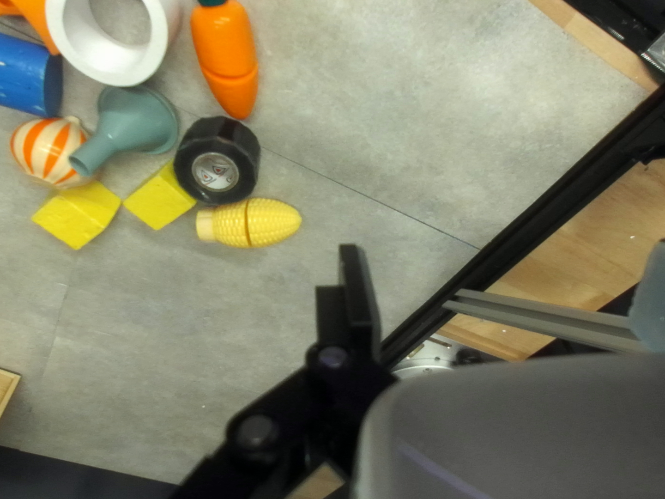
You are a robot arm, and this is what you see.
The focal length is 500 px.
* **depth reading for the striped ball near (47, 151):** 30.6 cm
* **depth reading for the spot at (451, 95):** 32.7 cm
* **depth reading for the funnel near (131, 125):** 31.8 cm
